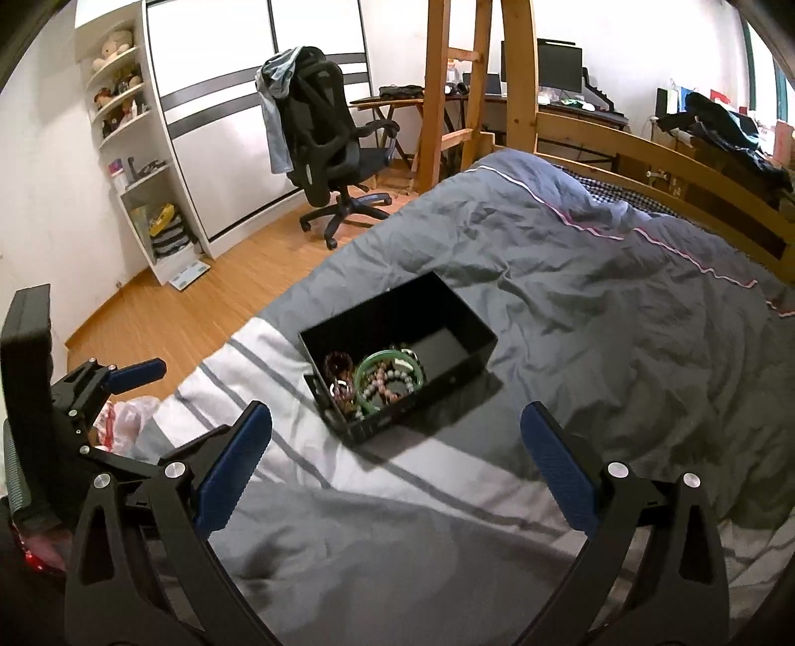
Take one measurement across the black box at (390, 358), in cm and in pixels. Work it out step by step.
True span: about 19.1 cm
Opposite edges: (314, 395), (477, 316)
Apparent span = sqrt((477 - 314)^2 + (395 - 316)^2) = 181 px
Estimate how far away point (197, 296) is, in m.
1.48
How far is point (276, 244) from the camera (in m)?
1.73
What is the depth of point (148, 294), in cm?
157.6
